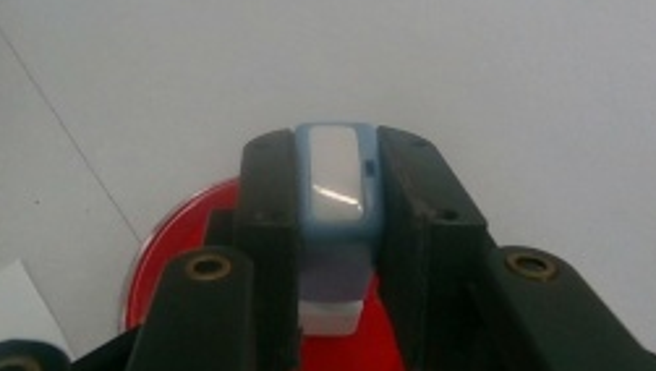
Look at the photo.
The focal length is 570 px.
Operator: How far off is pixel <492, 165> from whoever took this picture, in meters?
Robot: 0.187
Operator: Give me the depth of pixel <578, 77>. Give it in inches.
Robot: 8.3
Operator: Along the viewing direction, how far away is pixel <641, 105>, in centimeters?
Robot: 20.5
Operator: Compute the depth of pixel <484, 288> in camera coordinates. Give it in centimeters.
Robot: 7.3
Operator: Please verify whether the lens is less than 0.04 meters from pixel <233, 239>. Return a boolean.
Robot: False
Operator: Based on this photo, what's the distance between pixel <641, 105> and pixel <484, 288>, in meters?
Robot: 0.165
